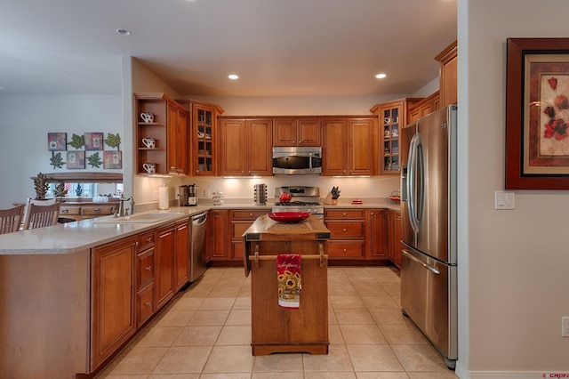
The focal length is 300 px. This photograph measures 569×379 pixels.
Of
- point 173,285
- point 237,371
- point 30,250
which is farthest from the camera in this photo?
point 173,285

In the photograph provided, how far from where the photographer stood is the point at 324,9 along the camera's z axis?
262 centimetres

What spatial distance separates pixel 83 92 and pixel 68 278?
458cm

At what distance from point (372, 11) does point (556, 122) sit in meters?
1.70

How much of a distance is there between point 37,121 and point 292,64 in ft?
15.5

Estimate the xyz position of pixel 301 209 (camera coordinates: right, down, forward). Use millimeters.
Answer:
(266, 307, 4543)

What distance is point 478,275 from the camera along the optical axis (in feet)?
6.20

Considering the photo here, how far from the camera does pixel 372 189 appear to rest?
5.21m

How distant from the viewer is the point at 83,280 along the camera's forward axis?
1815 millimetres

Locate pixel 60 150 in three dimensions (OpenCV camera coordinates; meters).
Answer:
(-4.01, -0.69, 5.30)

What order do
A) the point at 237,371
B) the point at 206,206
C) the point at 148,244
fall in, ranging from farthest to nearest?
1. the point at 206,206
2. the point at 148,244
3. the point at 237,371

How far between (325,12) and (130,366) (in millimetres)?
3256

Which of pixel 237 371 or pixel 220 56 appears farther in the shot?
pixel 220 56

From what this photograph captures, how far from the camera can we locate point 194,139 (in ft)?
15.1

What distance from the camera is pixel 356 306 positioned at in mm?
3105

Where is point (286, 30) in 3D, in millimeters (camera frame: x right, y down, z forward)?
(22, -1606, 2992)

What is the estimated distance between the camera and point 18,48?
341 cm

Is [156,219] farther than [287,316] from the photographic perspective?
Yes

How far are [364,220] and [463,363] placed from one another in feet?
9.04

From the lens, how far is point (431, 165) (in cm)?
223

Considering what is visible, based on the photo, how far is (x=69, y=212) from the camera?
15.6ft

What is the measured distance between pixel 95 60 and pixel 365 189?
4.41 meters

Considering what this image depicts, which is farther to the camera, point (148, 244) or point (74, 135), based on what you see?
point (74, 135)
